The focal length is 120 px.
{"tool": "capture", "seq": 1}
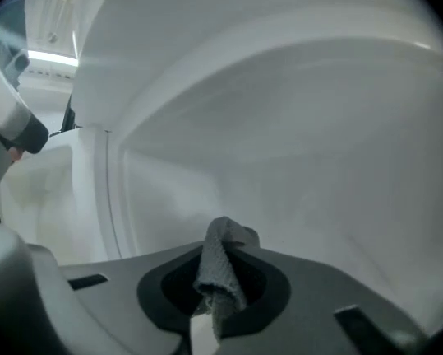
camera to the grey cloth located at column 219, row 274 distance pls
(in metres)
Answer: 0.069m
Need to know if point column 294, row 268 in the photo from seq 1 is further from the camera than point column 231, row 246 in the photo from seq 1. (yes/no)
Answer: no
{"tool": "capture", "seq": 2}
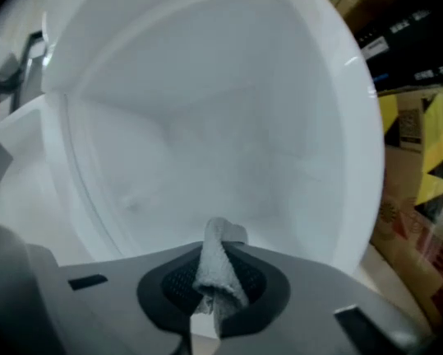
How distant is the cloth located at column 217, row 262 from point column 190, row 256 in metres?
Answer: 0.019m
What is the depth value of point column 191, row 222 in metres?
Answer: 0.249m
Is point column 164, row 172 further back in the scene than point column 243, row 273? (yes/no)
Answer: yes
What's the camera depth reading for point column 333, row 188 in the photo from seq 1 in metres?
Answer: 0.147m
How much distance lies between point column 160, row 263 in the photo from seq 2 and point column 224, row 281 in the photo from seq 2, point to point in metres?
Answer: 0.042m
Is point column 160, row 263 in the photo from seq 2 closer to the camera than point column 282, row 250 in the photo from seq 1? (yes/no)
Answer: yes
